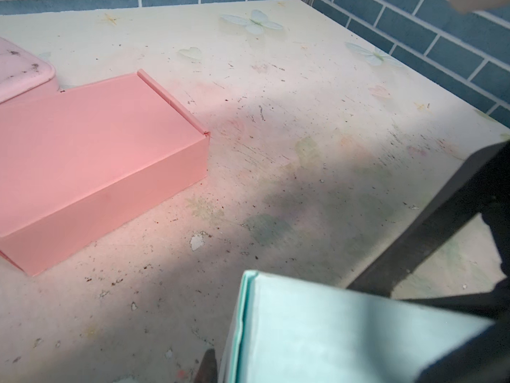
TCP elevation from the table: 63 mm
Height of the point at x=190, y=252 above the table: 0 mm
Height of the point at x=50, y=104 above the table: 43 mm
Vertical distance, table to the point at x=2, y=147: 43 mm
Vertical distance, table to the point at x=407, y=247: 103 mm
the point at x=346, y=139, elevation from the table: 0 mm
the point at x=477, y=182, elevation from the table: 121 mm
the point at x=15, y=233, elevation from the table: 41 mm
